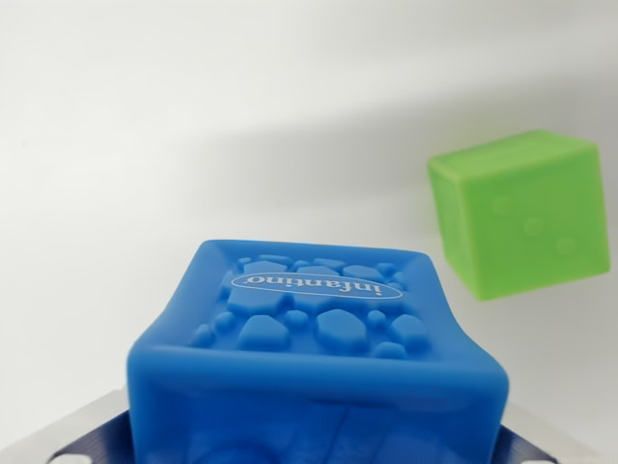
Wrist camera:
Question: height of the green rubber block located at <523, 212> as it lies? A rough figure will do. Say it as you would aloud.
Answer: Fifty-three millimetres.

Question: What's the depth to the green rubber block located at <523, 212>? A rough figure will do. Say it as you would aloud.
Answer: One hundred eighty-eight millimetres.

